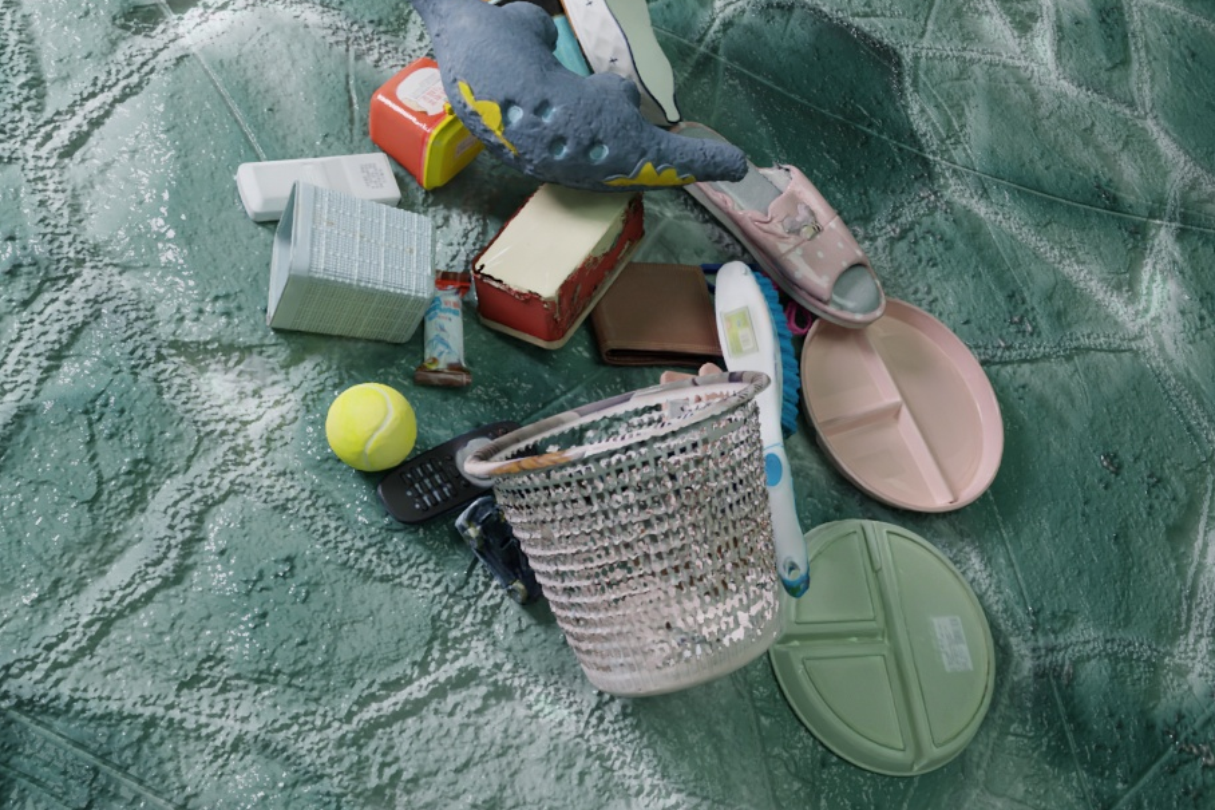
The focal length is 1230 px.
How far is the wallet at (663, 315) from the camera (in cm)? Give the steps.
Opposite edges: (589, 317), (715, 317)
Physical span parallel to the image plane ≈ 11.2 cm
Apparent span = 715 − 589 = 126 px
Distance = focal length × physical span / apparent span = 1230 × 11.2 / 126 = 109.3 cm
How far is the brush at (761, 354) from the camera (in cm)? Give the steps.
Opposite edges: (725, 262), (807, 586)
Physical span parallel to the image plane ≈ 28.6 cm
Apparent span = √((807 − 725)² + (586 − 262)²) = 334 px
Distance = focal length × physical span / apparent span = 1230 × 28.6 / 334 = 105.3 cm
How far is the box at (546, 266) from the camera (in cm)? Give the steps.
Opposite edges: (632, 192), (515, 338)
Physical span parallel to the image plane ≈ 15.8 cm
Apparent span = √((632 − 515)² + (338 − 192)²) = 187 px
Distance = focal length × physical span / apparent span = 1230 × 15.8 / 187 = 103.9 cm
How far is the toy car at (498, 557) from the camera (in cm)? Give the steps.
Opposite edges: (470, 502), (527, 605)
Physical span parallel to the image plane ≈ 8.9 cm
Apparent span = √((527 − 470)² + (605 − 502)²) = 118 px
Distance = focal length × physical span / apparent span = 1230 × 8.9 / 118 = 92.8 cm
